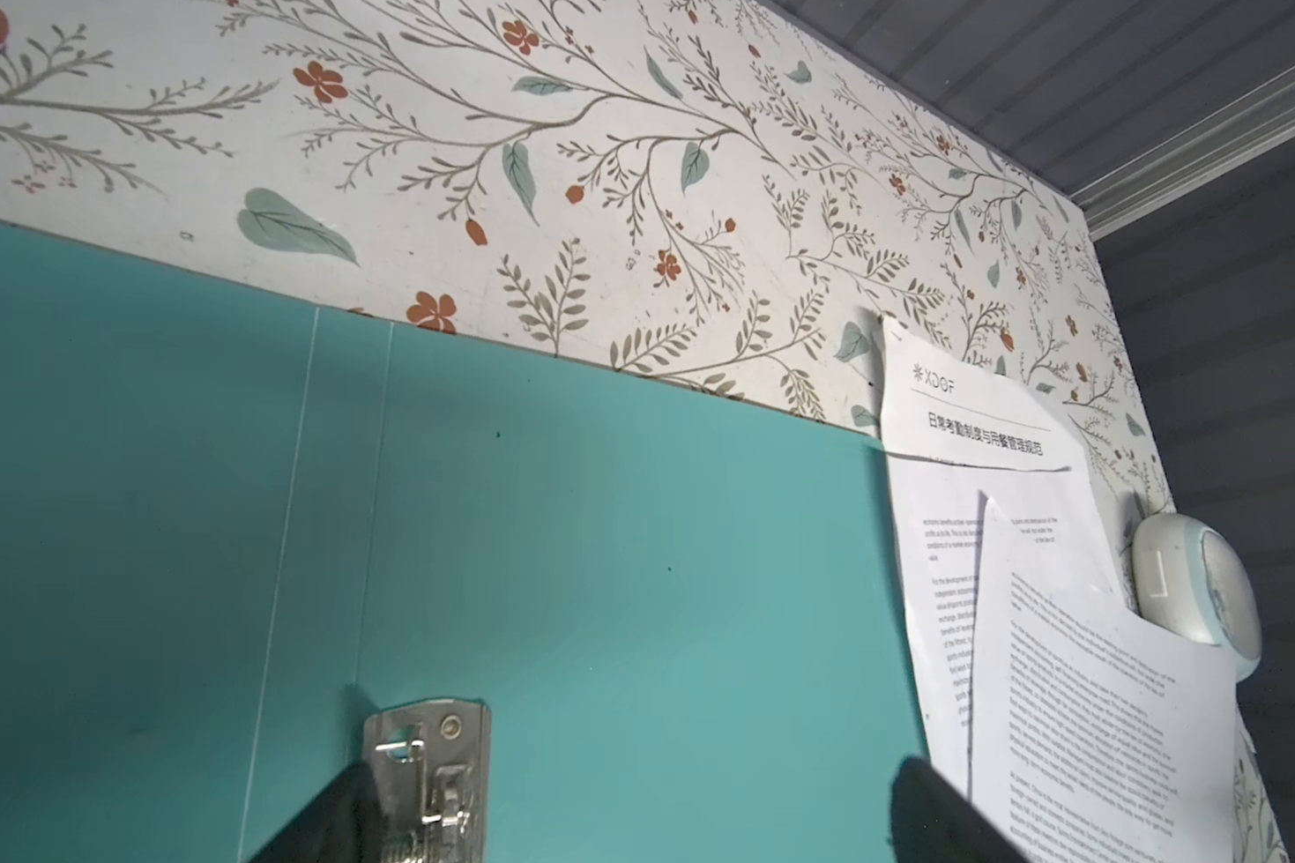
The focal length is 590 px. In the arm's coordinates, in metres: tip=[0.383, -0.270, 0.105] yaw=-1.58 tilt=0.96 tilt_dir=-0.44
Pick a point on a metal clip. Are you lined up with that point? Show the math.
Metal clip: pixel (431, 807)
Going straight down, the gripper lands at: (467, 761)
Error right in the picture: about -0.009 m
Error up in the picture: about -0.009 m
Picture right, in the arm's axes = (cos(yaw), sin(yaw)) = (cos(-1.58), sin(-1.58)) = (-0.009, -1.000)
Picture up, in the arm's axes = (-sin(yaw), cos(yaw)) = (1.000, -0.009)
Move = error right * picture right + error up * picture up = -0.009 * (-0.009, -1.000) + (-0.009) * (1.000, -0.009) = (-0.009, 0.009) m
New position = tip + move = (0.383, -0.270) + (-0.009, 0.009) = (0.374, -0.261) m
Length of the move = sqrt((-0.009)^2 + 0.009^2) = 0.013 m
Lined up (within 0.02 m)? 0.013 < 0.02, so yes
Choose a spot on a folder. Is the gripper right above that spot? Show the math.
Folder: pixel (612, 566)
Going straight down, the gripper lands at: (467, 761)
Error right in the picture: about 0.044 m
Error up in the picture: about 0.055 m
Picture right, in the arm's axes = (cos(yaw), sin(yaw)) = (cos(-1.58), sin(-1.58)) = (-0.009, -1.000)
Picture up, in the arm's axes = (-sin(yaw), cos(yaw)) = (1.000, -0.009)
Move = error right * picture right + error up * picture up = 0.044 * (-0.009, -1.000) + 0.055 * (1.000, -0.009) = (0.055, -0.044) m
New position = tip + move = (0.383, -0.270) + (0.055, -0.044) = (0.438, -0.314) m
Length of the move = sqrt(0.055^2 + (-0.044)^2) = 0.070 m
Lined up (within 0.02 m)? 0.070 >= 0.02, so no
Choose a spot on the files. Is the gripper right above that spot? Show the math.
Files: pixel (1068, 703)
Going straight down, the gripper lands at: (467, 761)
Error right in the picture: about 0.337 m
Error up in the picture: about 0.014 m
Picture right, in the arm's axes = (cos(yaw), sin(yaw)) = (cos(-1.58), sin(-1.58)) = (-0.009, -1.000)
Picture up, in the arm's axes = (-sin(yaw), cos(yaw)) = (1.000, -0.009)
Move = error right * picture right + error up * picture up = 0.337 * (-0.009, -1.000) + 0.014 * (1.000, -0.009) = (0.011, -0.337) m
New position = tip + move = (0.383, -0.270) + (0.011, -0.337) = (0.394, -0.607) m
Length of the move = sqrt(0.011^2 + (-0.337)^2) = 0.337 m
Lined up (within 0.02 m)? 0.337 >= 0.02, so no
